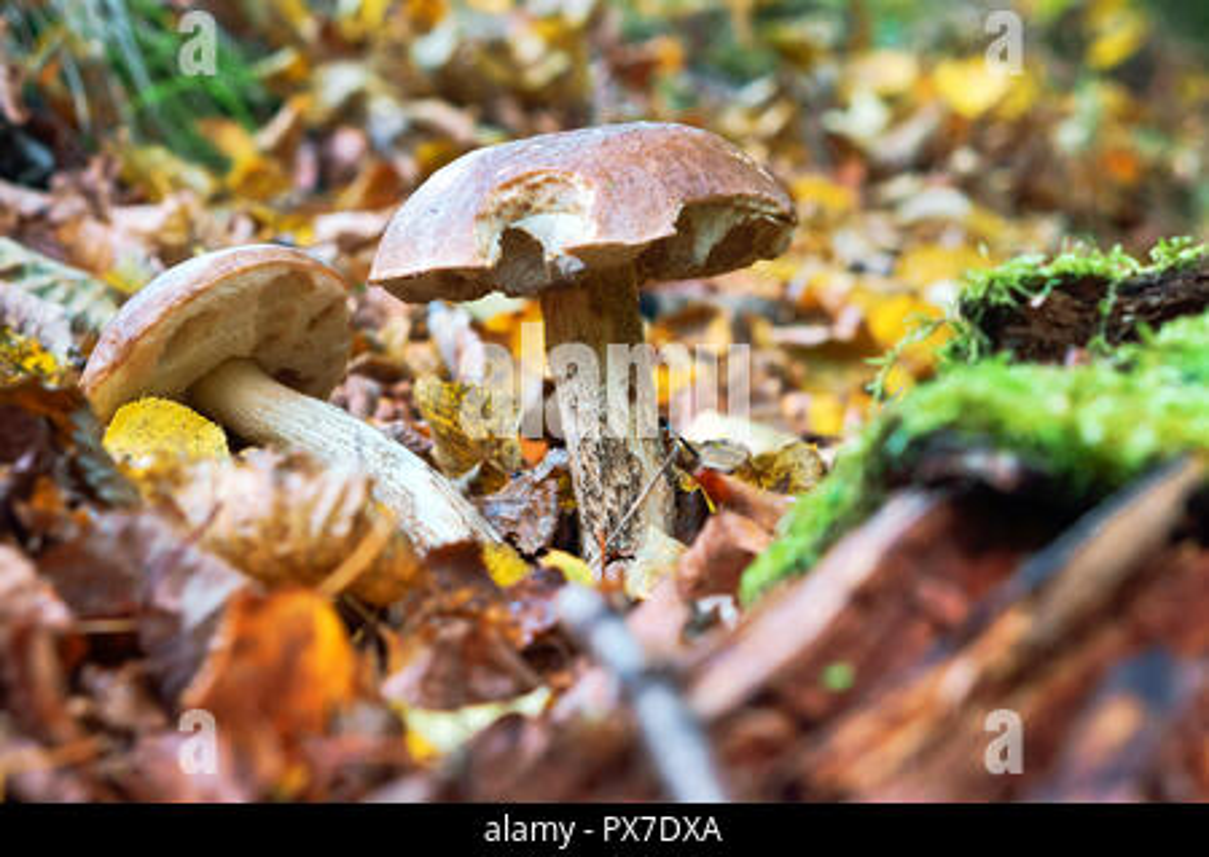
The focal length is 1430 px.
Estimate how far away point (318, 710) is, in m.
0.30
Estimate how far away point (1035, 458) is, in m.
0.30
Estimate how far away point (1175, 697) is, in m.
0.27
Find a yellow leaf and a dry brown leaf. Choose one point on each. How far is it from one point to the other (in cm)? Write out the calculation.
Yellow leaf: at (463, 721), depth ≈ 32.3 cm
Dry brown leaf: at (294, 522), depth ≈ 34.6 cm
Difference in the image plane ≈ 6.1 cm
Depth difference = 34.6 - 32.3 = 2.3 cm
Distance = √(difference in the image plane² + depth difference²) = √(6.1² + 2.3²) = 6.5 cm
